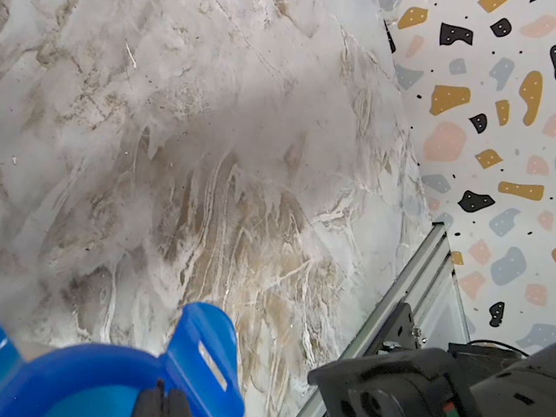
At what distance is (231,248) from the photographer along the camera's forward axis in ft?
1.082

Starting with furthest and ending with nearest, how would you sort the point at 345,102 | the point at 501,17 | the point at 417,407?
the point at 501,17 > the point at 345,102 > the point at 417,407

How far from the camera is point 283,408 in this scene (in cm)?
37.4

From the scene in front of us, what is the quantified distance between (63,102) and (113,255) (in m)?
0.087

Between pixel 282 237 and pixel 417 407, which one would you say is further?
pixel 282 237

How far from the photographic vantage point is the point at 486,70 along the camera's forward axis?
67.8 centimetres

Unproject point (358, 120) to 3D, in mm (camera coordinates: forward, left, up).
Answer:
(520, -83, 94)

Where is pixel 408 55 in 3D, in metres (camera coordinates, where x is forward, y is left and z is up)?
(0.685, -0.180, 0.212)

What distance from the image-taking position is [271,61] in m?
0.385

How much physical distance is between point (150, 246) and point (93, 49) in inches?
4.69

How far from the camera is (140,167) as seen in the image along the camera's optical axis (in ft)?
0.851

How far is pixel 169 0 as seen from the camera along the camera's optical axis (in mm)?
285

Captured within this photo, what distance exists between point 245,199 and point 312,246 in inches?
4.10

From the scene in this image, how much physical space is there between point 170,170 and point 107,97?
6.3 cm

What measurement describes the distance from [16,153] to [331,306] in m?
0.327

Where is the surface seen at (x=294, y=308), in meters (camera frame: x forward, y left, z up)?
(0.395, -0.008, -0.079)

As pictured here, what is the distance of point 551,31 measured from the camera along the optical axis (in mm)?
635

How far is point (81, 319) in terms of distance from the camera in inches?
8.77

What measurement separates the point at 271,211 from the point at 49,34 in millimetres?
222

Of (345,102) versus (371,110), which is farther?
(371,110)

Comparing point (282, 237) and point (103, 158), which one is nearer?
point (103, 158)

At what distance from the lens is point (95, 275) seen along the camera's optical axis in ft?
0.758

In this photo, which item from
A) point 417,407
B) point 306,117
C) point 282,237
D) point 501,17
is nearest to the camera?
point 417,407
